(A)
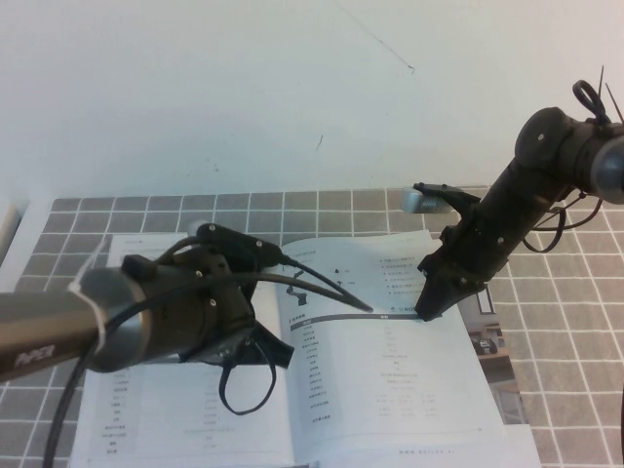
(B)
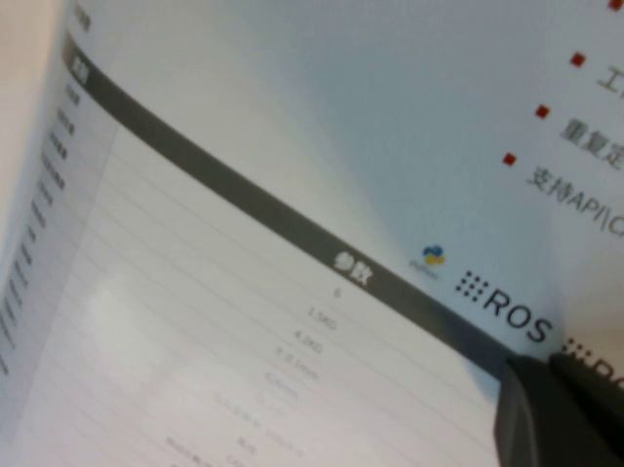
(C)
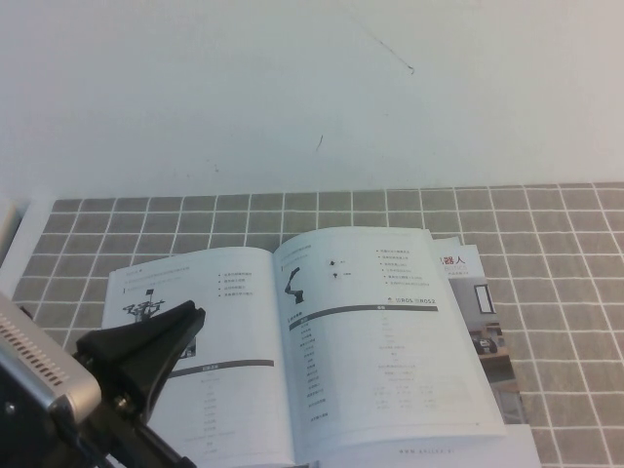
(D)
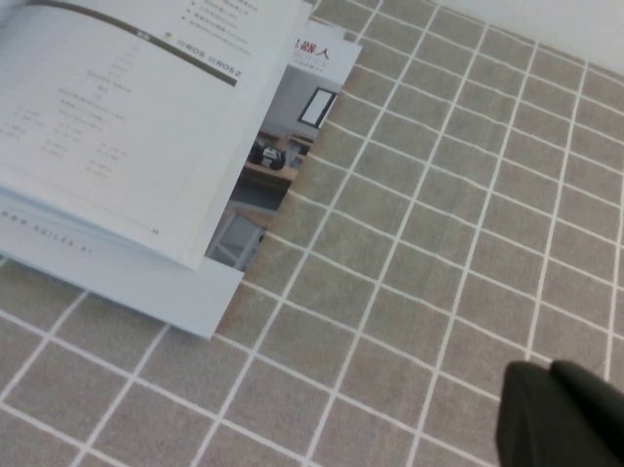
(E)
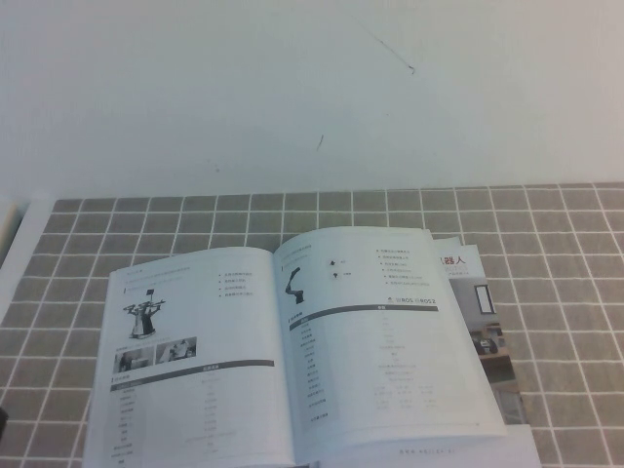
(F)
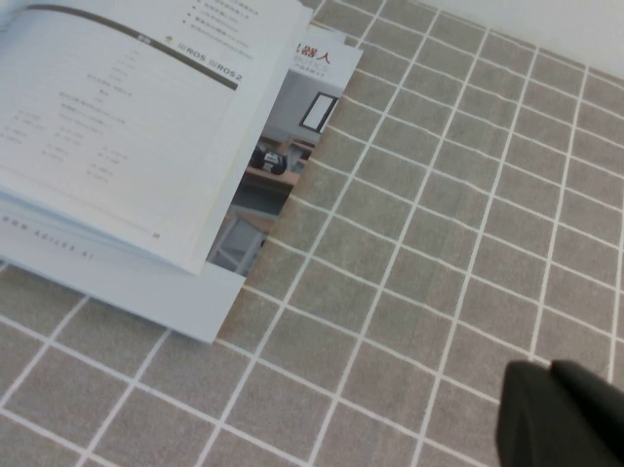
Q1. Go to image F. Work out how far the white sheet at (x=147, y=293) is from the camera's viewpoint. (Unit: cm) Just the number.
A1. 31.4

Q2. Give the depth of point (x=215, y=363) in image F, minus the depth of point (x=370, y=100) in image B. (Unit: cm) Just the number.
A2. 19.1

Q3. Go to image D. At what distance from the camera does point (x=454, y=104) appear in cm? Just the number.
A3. 47.7

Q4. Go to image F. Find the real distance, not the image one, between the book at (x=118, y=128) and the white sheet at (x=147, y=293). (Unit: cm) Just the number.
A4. 10.0

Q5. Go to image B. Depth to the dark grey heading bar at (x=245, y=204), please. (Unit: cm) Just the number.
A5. 13.7

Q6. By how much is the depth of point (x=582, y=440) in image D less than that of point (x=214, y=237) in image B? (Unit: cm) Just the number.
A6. 5.6

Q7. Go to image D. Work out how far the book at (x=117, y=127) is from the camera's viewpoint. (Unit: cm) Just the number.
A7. 34.1

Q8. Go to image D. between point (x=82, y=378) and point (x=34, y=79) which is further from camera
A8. point (x=34, y=79)

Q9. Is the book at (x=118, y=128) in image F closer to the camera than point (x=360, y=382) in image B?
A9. no

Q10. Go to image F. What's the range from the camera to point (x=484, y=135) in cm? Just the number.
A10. 46.4

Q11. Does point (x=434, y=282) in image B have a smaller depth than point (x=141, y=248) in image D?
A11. yes

